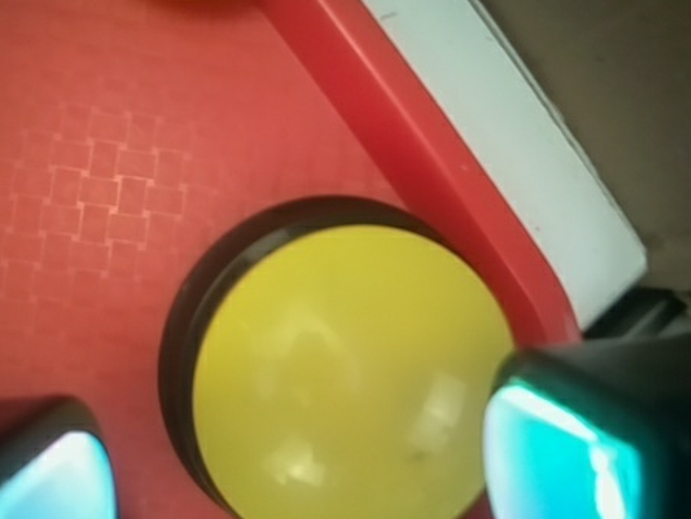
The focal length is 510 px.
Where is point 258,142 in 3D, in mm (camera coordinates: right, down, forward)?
(-23, -31, 134)

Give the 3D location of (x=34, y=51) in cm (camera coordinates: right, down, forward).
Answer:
(-7.8, -5.3, 11.9)

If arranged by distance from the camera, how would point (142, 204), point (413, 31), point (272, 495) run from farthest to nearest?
point (413, 31), point (142, 204), point (272, 495)

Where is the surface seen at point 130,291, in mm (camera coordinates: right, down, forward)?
(-54, 8, 126)

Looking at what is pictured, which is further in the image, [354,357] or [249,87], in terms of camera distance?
[249,87]

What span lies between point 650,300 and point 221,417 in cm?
14.8

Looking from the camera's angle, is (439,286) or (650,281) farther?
(650,281)

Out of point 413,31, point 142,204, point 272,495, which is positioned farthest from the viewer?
point 413,31

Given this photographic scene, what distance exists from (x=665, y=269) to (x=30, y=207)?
190 mm

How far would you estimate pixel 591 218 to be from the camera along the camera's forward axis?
0.172m

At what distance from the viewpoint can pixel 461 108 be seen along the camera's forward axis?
15.9 cm

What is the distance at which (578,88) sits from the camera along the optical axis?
15.5 cm

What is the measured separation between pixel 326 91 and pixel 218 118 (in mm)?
30

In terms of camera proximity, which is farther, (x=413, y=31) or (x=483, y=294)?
(x=413, y=31)

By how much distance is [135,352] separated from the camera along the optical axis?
0.414ft

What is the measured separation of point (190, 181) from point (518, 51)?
0.111m

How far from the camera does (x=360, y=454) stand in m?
0.103

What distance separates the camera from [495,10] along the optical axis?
0.158m

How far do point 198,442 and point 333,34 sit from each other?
0.100 meters

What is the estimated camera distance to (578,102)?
158mm

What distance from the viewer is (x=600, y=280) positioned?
172 mm

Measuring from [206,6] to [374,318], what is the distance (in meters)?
0.094

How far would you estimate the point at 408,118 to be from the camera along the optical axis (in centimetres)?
12.9
